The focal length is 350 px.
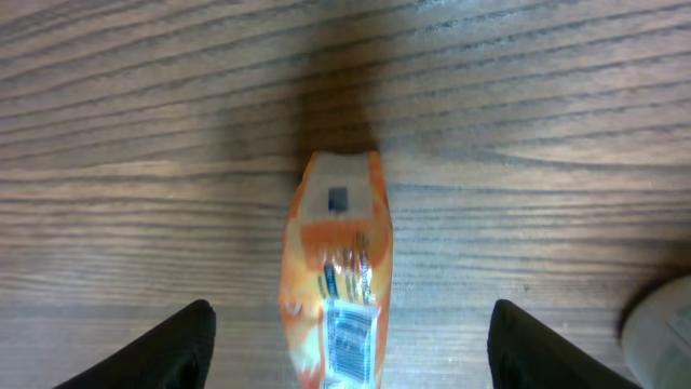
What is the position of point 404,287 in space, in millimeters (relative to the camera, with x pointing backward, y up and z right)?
(-153, -40, 25)

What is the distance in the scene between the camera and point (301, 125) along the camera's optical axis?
127mm

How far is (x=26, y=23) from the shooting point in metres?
0.120

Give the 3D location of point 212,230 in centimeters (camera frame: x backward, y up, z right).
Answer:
(-15.0, -1.5, -5.7)

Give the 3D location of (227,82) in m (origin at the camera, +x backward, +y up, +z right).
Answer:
(-0.123, 0.040, -0.042)

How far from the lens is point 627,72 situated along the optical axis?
0.364 ft

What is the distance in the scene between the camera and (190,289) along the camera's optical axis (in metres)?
0.165

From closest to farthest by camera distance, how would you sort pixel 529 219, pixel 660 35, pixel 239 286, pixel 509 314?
pixel 509 314, pixel 660 35, pixel 529 219, pixel 239 286

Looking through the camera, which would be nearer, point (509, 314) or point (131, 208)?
point (509, 314)

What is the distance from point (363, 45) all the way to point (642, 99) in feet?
0.306

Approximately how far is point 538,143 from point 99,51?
15.7 cm

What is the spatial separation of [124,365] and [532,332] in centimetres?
7.8

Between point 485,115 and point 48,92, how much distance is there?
0.526ft

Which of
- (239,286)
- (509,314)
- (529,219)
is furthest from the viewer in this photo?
(239,286)

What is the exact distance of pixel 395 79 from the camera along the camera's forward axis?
11.8 centimetres

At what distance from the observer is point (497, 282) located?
0.486 feet

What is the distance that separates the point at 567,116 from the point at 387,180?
0.065 meters

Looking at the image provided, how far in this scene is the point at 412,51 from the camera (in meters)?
0.114

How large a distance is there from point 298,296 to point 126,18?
4.27 inches

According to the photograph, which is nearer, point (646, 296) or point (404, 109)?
point (404, 109)

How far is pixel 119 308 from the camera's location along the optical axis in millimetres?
174

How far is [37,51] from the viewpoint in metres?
0.124
